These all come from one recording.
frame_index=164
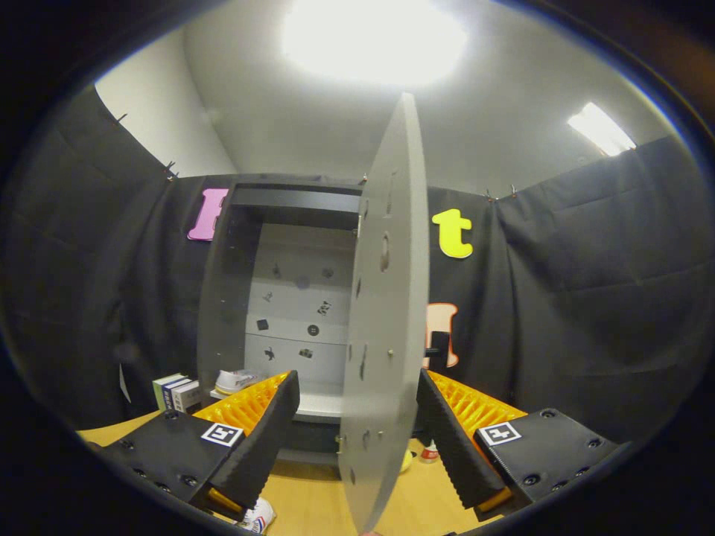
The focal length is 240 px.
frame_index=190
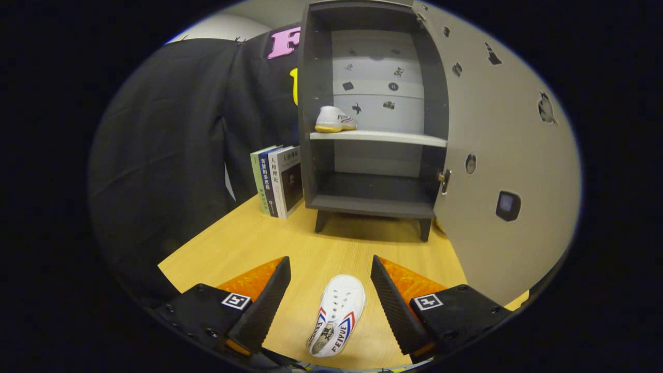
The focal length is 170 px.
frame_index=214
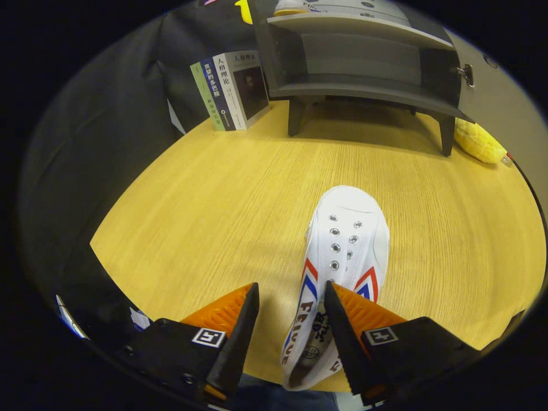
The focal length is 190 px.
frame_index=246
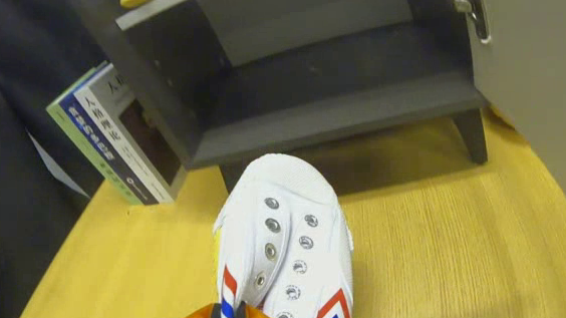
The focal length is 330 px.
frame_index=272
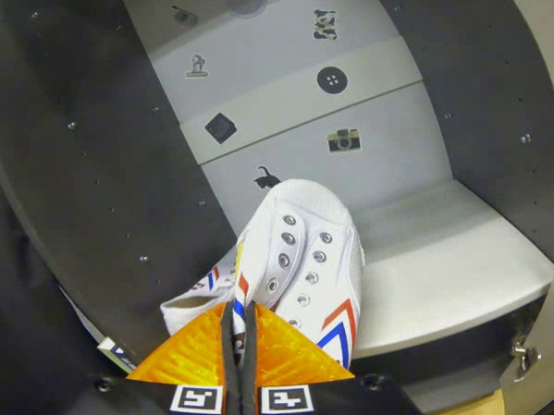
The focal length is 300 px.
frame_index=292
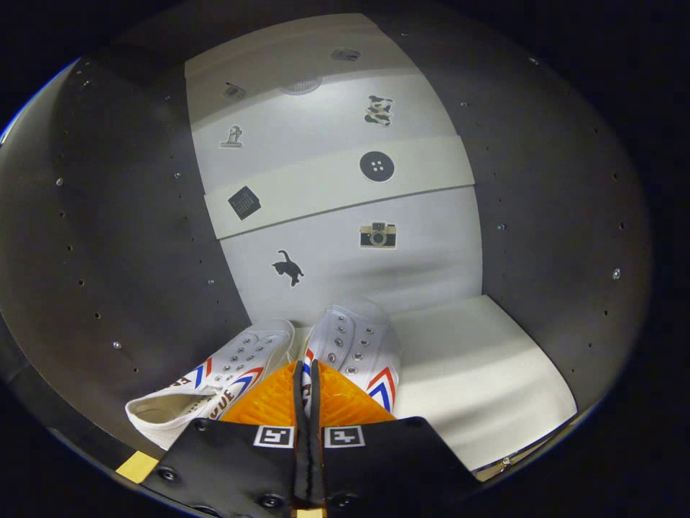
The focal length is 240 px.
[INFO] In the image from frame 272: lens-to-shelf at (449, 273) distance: 8.4 inches
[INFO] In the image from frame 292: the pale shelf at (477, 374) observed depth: 5.6 inches
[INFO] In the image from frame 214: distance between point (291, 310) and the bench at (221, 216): 6.2 inches
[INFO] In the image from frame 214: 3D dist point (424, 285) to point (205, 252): 10.0 inches
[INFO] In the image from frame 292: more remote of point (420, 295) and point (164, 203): point (420, 295)
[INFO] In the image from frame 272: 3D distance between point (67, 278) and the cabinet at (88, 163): 4.5 inches
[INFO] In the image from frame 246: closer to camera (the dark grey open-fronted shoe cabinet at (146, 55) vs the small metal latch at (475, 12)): the small metal latch
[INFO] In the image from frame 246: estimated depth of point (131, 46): 11.2 inches
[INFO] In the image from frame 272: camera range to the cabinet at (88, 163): 8.7 inches
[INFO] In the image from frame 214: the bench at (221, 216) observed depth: 9.6 inches
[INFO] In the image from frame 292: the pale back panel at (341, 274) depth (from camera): 10.5 inches
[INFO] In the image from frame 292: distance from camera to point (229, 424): 2.2 inches
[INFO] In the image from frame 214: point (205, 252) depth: 8.4 inches
